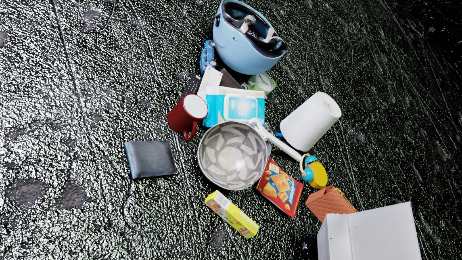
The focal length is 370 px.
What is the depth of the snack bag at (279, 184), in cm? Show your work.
Opposite edges: (269, 158), (293, 218)
Actual size ≈ 18.6 cm
Apparent size = √((293 - 269)² + (218 - 158)²) = 65 px
Distance from the camera = focal length · actual size / apparent size = 370 · 18.6 / 65 = 105.9 cm
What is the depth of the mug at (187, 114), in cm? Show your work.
Opposite edges: (203, 99), (175, 131)
Actual size ≈ 10.8 cm
Apparent size = √((203 - 175)² + (131 - 99)²) = 43 px
Distance from the camera = focal length · actual size / apparent size = 370 · 10.8 / 43 = 92.9 cm
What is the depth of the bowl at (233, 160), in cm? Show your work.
Opposite edges: (197, 154), (270, 154)
Actual size ≈ 18.9 cm
Apparent size = 270 - 197 = 73 px
Distance from the camera = focal length · actual size / apparent size = 370 · 18.9 / 73 = 95.8 cm
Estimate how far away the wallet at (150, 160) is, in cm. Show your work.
Opposite edges: (127, 160), (173, 160)
Actual size ≈ 10.7 cm
Apparent size = 173 - 127 = 46 px
Distance from the camera = focal length · actual size / apparent size = 370 · 10.7 / 46 = 86.1 cm
